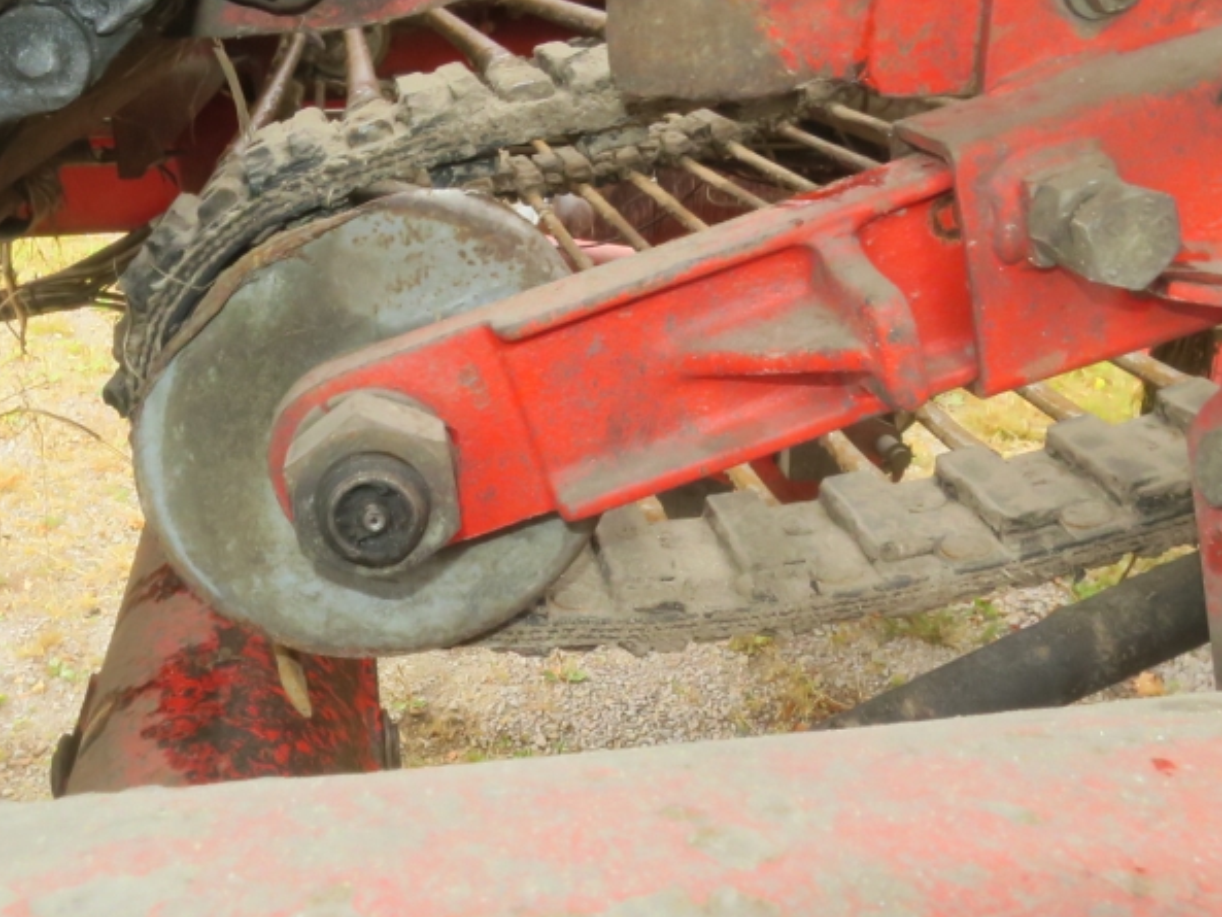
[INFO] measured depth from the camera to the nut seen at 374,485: 0.43 meters
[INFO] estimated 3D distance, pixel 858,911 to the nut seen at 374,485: 0.21 meters
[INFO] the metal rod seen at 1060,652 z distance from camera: 0.49 meters
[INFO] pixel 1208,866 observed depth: 0.24 meters
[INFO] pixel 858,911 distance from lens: 0.24 meters
